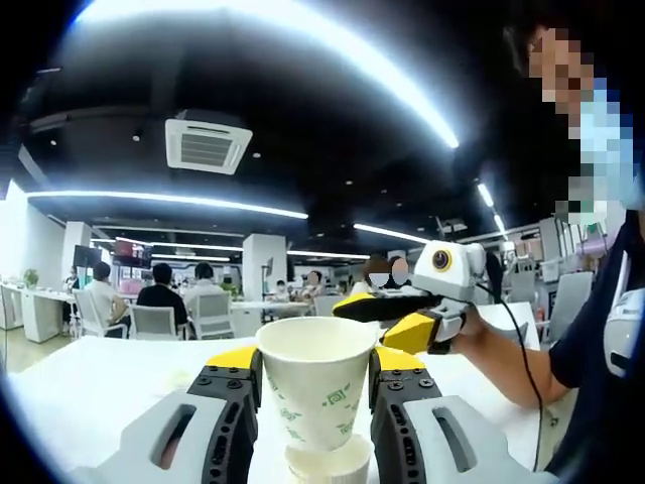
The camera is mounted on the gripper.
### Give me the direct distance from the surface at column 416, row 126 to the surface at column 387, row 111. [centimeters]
44.8 centimeters.

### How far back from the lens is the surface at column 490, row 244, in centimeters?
486.1 centimeters.

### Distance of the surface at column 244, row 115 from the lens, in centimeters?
176.7 centimeters.

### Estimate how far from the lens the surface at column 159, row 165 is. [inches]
88.0 inches.

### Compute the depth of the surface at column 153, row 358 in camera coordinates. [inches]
20.5 inches.

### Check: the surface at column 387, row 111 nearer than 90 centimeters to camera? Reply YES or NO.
NO.

